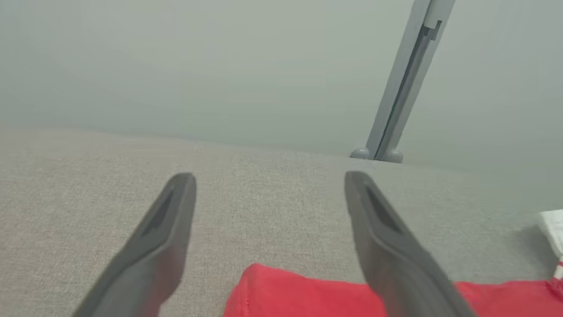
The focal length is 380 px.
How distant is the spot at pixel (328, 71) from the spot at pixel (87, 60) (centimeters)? approximately 40.2 cm
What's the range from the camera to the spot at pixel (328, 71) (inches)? approximately 26.2 in
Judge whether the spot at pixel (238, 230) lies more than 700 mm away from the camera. no
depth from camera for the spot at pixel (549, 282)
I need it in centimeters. approximately 28.8 cm
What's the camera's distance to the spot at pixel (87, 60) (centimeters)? approximately 59.3 cm
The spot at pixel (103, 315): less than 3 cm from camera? no
